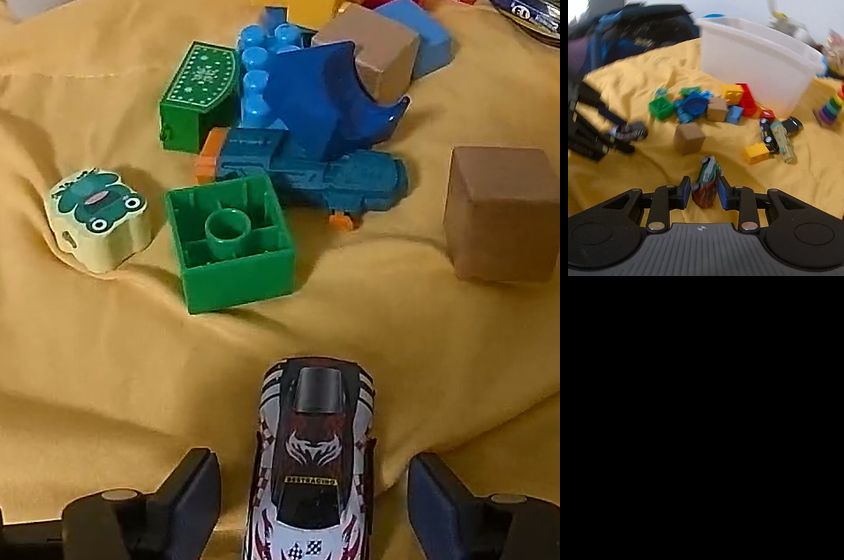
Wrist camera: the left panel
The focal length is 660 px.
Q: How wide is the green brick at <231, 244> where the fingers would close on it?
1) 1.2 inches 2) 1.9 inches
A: 1)
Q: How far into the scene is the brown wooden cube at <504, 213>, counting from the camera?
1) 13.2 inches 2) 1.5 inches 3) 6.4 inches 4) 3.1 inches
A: 3)
